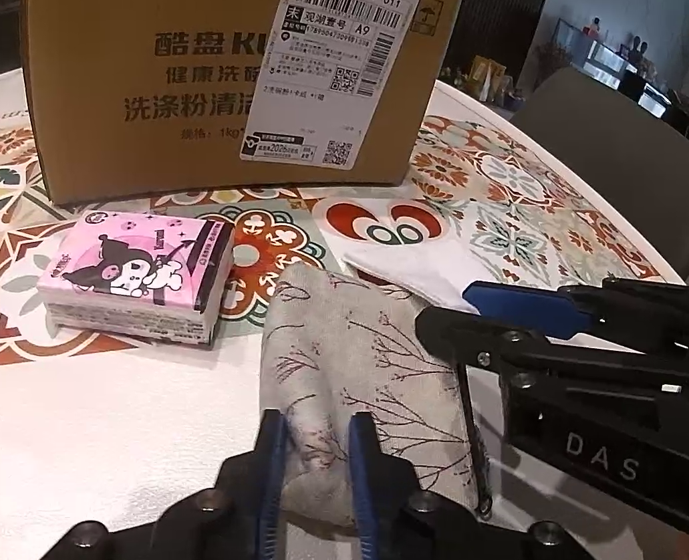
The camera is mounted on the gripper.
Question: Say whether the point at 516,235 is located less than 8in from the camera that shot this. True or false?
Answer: False.

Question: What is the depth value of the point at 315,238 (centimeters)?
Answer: 22.2cm.

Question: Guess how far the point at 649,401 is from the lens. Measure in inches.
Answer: 2.9in.

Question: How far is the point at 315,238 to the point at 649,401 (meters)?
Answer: 0.179m.

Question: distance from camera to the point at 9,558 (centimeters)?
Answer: 7.2cm.

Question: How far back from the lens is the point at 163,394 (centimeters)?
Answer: 13.4cm.

